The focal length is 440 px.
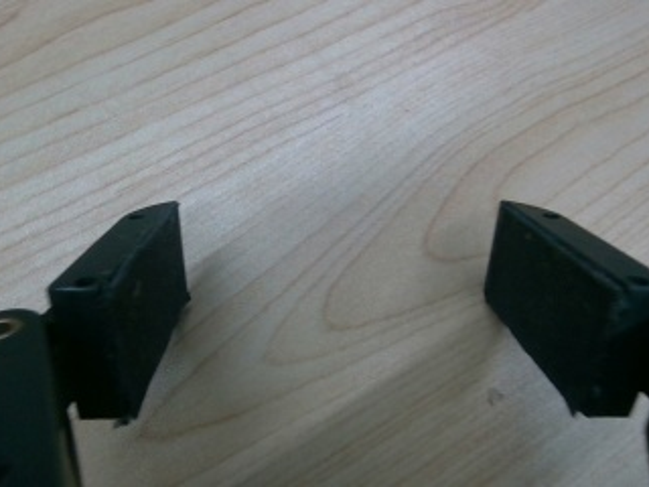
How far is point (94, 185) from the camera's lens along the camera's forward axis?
0.380ft

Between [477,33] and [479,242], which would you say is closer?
[479,242]

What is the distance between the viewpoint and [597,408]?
0.241 feet

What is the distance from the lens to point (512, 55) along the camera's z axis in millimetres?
130

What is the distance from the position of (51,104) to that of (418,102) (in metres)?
0.105

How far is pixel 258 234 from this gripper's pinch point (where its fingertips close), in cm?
2.3

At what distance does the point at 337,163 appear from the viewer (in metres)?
0.119

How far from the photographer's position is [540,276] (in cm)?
8.1

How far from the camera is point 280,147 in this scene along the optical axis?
12.0 centimetres

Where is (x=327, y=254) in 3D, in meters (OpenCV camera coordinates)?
(0.001, 0.003, 0.111)

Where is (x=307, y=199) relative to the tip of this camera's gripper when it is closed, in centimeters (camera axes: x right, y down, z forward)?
(-1.0, -1.3, 0.4)

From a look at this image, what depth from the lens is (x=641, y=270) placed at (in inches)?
2.73

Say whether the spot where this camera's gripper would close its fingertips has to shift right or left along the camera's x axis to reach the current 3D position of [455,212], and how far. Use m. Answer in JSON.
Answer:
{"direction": "right", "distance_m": 0.028}

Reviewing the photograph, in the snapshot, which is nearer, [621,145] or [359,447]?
[359,447]

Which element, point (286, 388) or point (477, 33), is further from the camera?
point (477, 33)

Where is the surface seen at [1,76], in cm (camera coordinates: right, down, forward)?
(-9.6, -5.0, 12.6)

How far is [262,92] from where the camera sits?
12.6 cm

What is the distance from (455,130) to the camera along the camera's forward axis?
12.2cm

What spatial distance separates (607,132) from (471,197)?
0.144 feet

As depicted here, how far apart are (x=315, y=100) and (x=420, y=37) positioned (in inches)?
1.51

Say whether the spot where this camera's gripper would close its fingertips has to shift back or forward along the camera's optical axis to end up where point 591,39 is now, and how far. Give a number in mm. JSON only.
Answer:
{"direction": "forward", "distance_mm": 20}

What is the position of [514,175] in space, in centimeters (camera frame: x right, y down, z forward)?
(5.0, -1.8, 11.9)

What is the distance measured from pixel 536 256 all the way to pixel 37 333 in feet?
0.274

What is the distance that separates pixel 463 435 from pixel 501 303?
0.100 feet
